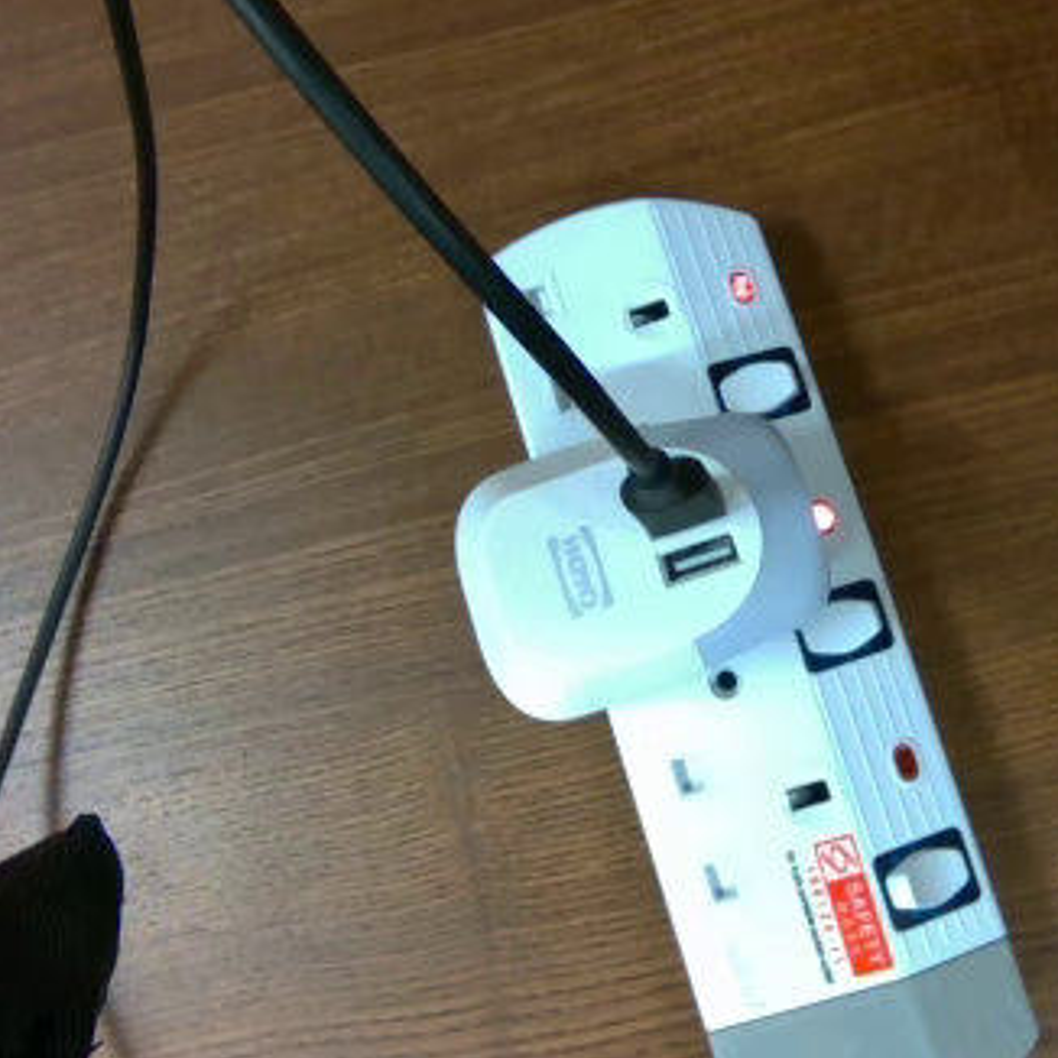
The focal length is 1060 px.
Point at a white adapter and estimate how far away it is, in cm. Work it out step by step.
Position in the image: (618, 615)
Edges: (473, 613), (812, 524)
Apparent size = √((812 - 473)² + (613 - 524)²) = 350 px
Physical size ≈ 6.6 cm
Depth = focal length × physical size / apparent size = 1060 × 6.6 / 350 = 20.0 cm
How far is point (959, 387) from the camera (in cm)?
24.9
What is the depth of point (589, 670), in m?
0.196
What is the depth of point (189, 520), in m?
0.270
